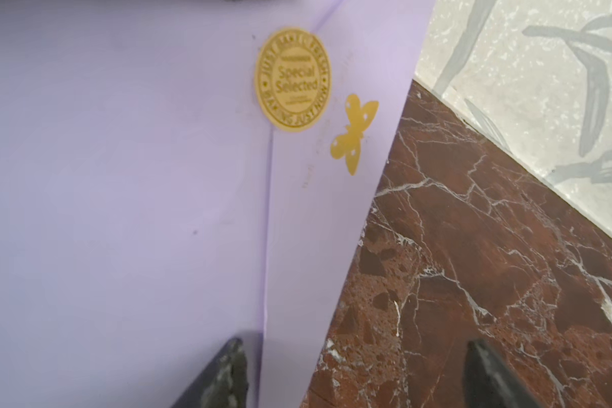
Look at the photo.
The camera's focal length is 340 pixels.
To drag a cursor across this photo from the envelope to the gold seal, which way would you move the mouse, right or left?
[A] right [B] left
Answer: [A] right
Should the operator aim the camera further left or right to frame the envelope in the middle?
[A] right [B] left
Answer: [B] left
